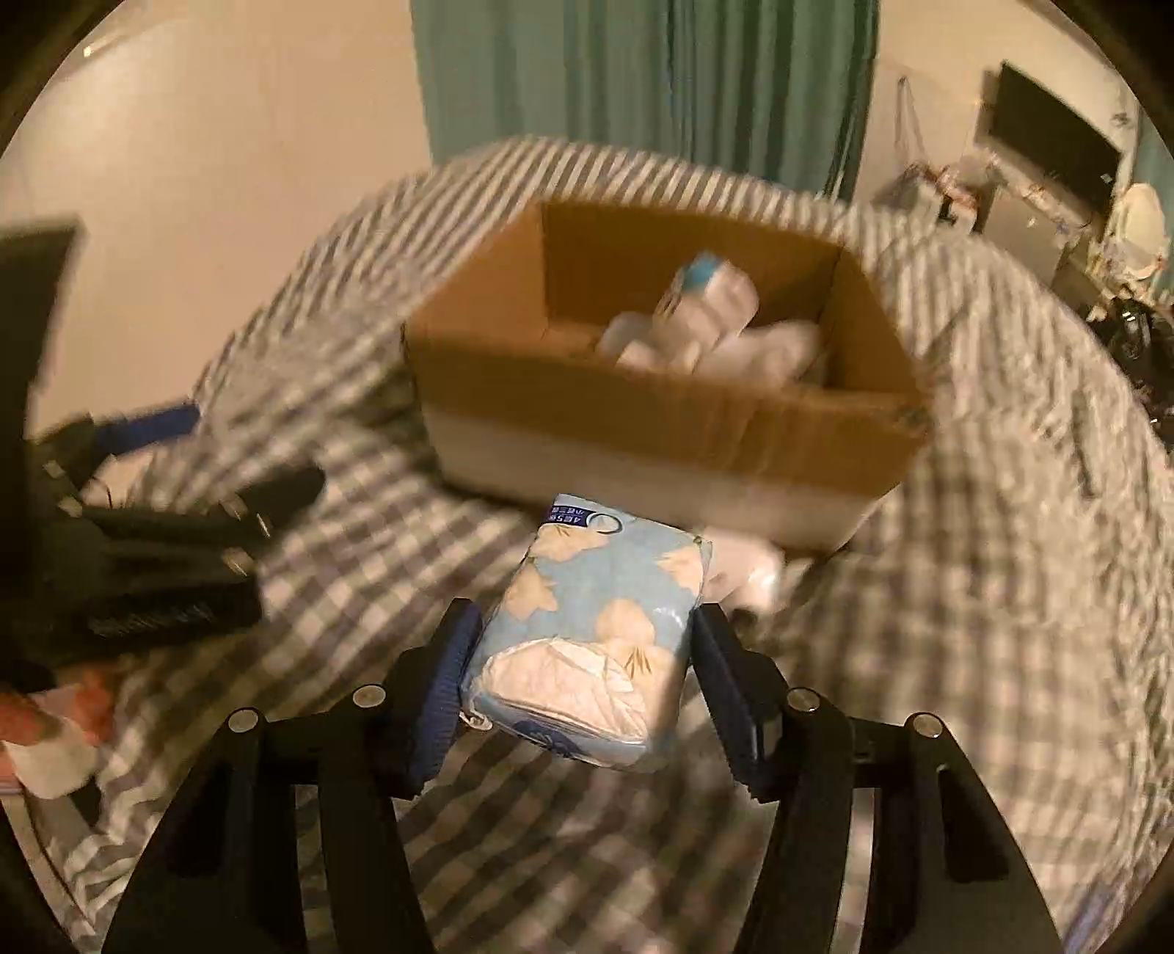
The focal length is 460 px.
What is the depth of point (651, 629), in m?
0.102
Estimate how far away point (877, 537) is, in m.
0.195
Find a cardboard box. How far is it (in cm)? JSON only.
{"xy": [532, 419], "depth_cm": 17.4}
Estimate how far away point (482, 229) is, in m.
0.368
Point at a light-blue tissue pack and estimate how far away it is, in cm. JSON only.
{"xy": [580, 657], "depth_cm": 9.3}
